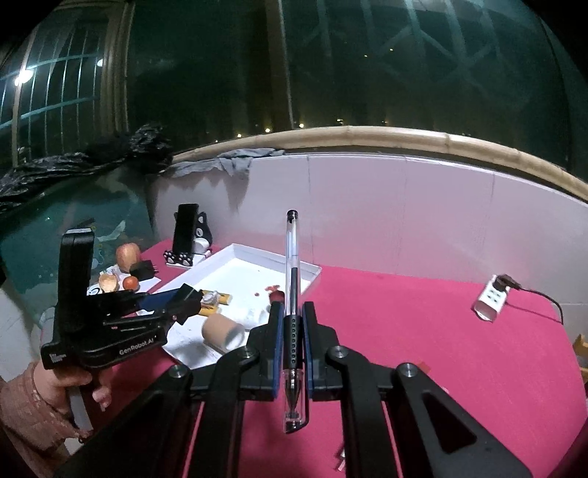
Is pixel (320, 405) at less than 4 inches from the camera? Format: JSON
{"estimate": false}
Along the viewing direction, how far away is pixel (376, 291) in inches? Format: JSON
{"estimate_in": 16.4}
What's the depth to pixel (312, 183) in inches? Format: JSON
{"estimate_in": 17.8}
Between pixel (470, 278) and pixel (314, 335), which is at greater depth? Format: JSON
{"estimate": "pixel (470, 278)"}
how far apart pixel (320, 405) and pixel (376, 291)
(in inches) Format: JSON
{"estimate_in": 10.0}
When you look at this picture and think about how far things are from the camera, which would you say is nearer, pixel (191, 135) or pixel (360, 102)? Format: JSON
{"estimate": "pixel (360, 102)"}
